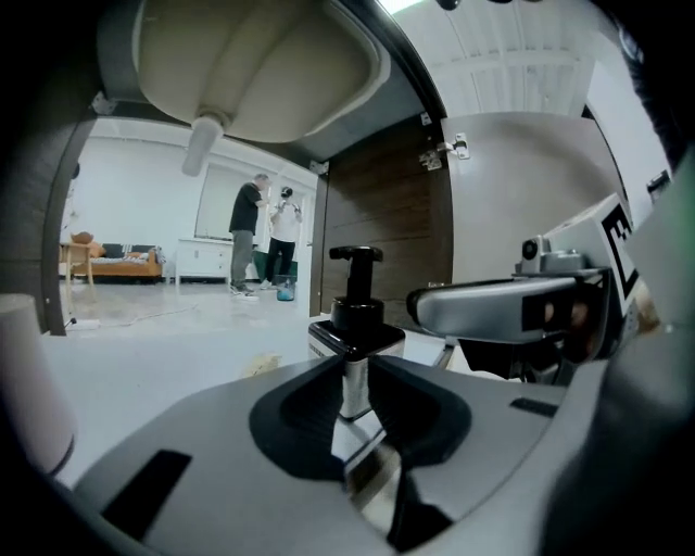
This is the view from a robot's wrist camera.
> In the actual world, the point at (270, 294) is how far from the point at (451, 142)?
224.1 centimeters
> Can you estimate how far the point at (441, 289) is from the point at (228, 277)?
350.3 centimeters
> Give me the depth of the point at (270, 294).
203.7 centimeters
> Report the depth value at the point at (451, 142).
24.0 centimeters
> how far away is the point at (244, 313) from the point at (441, 278)
131.5 centimeters
